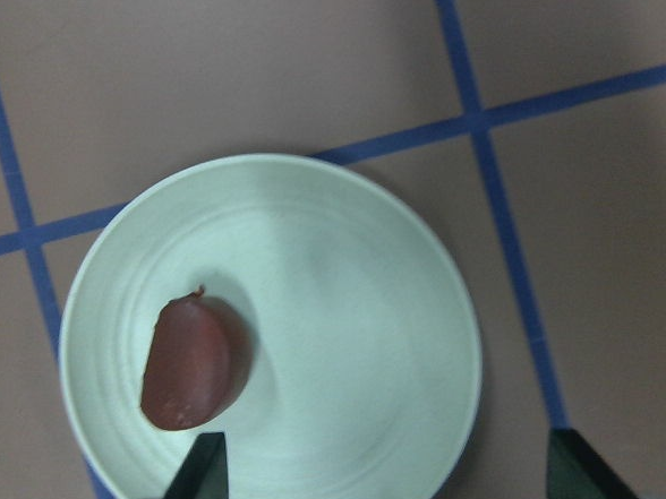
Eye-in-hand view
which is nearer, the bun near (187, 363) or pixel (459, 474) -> bun near (187, 363)
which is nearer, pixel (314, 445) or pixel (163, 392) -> pixel (163, 392)
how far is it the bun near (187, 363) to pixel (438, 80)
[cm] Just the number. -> 18.4
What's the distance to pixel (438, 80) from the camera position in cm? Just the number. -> 26.6
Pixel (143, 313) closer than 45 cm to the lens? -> Yes
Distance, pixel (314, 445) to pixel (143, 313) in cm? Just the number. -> 11.1
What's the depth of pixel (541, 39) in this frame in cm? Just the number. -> 26.4
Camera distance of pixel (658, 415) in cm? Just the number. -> 26.6
